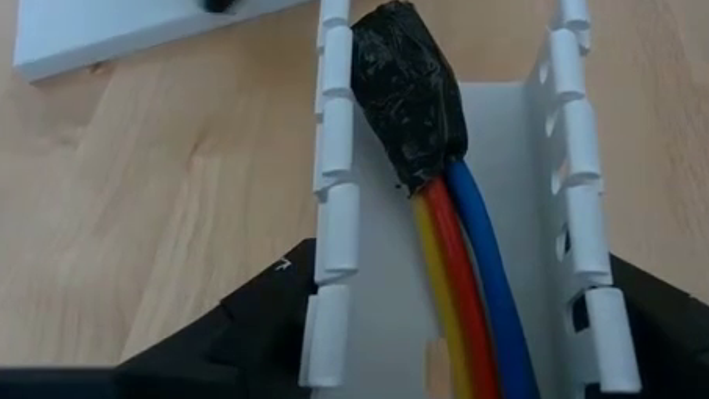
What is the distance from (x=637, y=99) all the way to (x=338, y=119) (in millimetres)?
132

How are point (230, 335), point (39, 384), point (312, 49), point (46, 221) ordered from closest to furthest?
point (39, 384) → point (230, 335) → point (46, 221) → point (312, 49)

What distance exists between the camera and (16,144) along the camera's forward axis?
0.635 feet

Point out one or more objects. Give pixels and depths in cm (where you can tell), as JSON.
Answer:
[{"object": "cables", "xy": [456, 240]}, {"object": "white slotted rail", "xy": [338, 185], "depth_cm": 7.8}]

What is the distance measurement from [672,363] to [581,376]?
0.02 m

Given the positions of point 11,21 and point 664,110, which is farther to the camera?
point 11,21

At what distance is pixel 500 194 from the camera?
11.1 cm

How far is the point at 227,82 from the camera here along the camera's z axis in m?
0.20

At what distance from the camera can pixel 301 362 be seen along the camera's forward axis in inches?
3.20

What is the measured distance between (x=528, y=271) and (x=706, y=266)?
70 mm

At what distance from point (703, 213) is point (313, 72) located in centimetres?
13.9

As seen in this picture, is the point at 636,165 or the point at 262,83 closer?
the point at 636,165

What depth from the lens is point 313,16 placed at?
8.14 inches

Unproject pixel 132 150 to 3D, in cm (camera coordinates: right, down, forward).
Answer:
(-7.9, -1.7, 18.4)

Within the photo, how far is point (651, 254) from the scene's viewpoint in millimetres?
140

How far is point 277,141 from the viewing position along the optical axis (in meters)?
0.18

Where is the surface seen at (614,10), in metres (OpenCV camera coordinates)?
(0.101, -0.074, 0.187)

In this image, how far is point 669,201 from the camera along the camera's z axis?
147 millimetres
